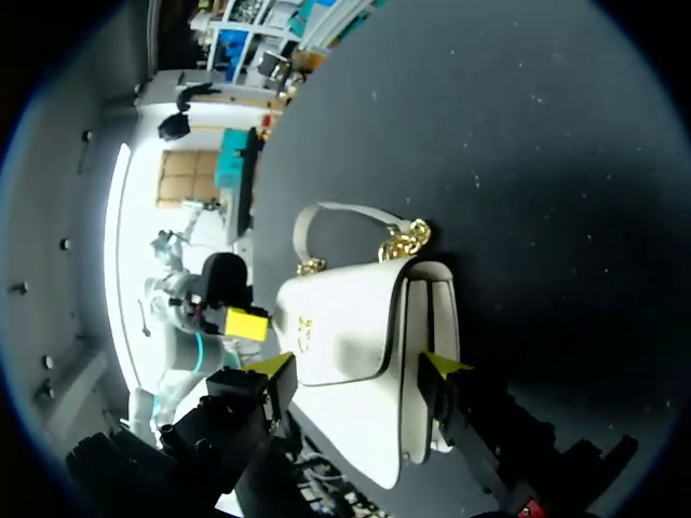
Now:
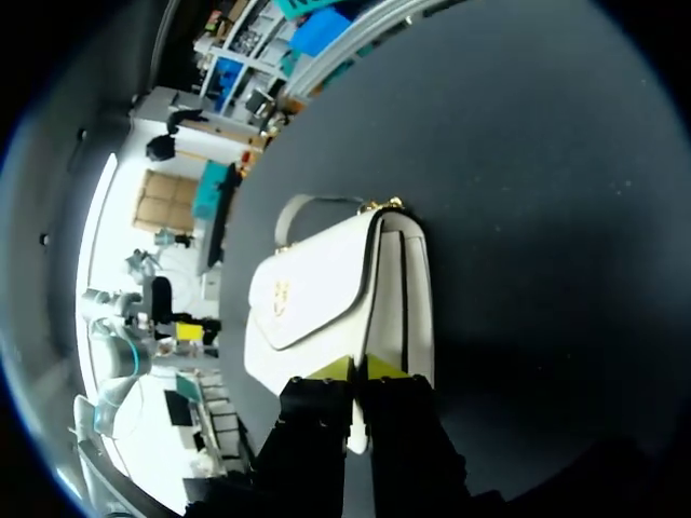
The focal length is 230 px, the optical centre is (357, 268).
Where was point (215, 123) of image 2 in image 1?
[228, 93]
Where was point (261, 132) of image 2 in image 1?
[279, 93]
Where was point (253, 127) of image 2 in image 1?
[269, 91]
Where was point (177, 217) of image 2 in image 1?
[201, 190]
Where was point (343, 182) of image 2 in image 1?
[416, 130]
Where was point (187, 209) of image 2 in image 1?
[210, 181]
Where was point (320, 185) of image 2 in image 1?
[375, 134]
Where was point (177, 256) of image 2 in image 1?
[206, 230]
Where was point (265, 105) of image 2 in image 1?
[279, 66]
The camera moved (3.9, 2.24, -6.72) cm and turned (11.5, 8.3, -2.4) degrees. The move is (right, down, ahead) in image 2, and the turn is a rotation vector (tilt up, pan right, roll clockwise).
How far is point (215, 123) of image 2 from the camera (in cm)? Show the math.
Match in image 1: (228, 93)
Lens distortion: too large to triangulate
Depth by eye ~ 238.7 cm
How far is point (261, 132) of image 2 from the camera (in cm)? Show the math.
Match in image 1: (279, 93)
Lens distortion: too large to triangulate
Depth by eye ~ 166.5 cm
